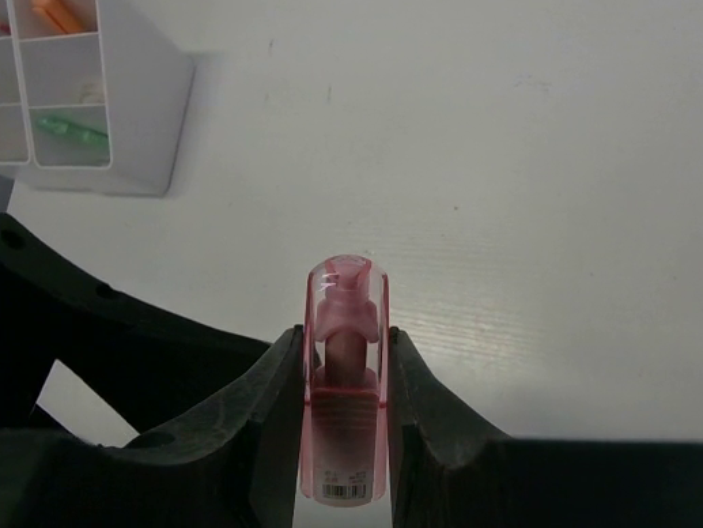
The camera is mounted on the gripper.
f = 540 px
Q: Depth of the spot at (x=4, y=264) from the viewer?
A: Approximately 158 mm.
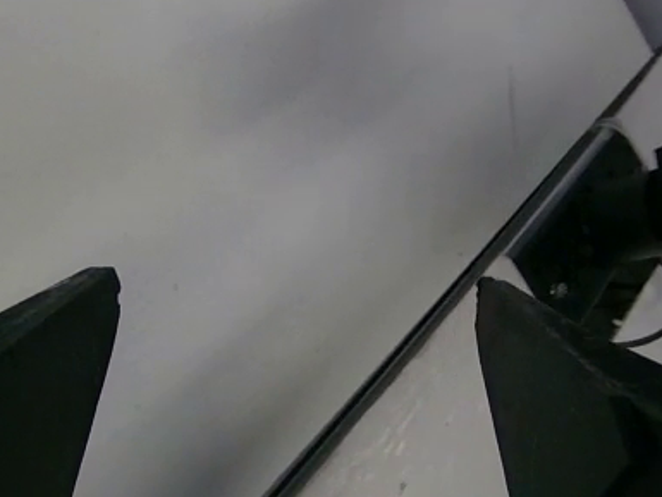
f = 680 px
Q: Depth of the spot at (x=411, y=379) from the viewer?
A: Approximately 407 mm.
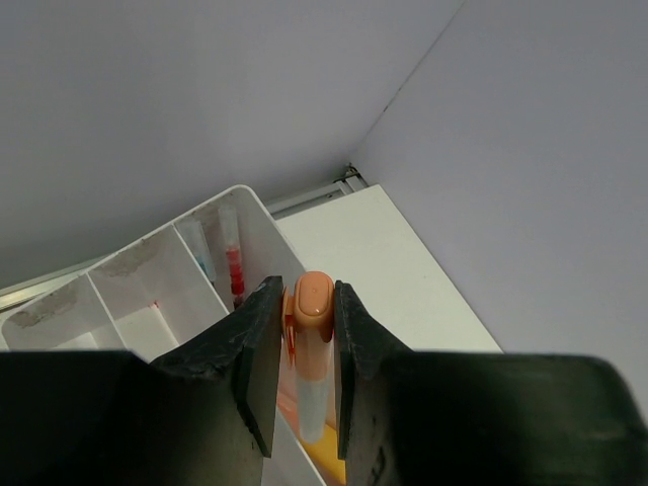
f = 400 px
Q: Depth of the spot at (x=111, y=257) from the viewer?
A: Approximately 231 mm.
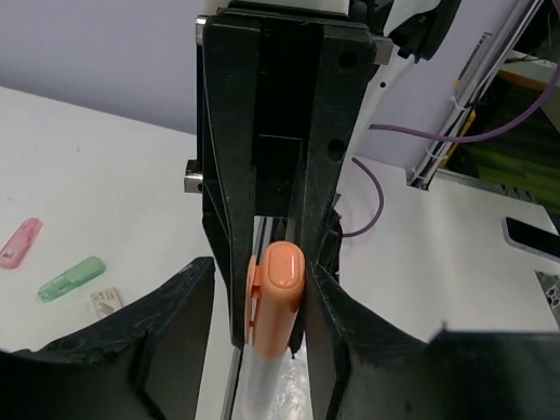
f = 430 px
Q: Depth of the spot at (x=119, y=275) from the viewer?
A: Approximately 564 mm.
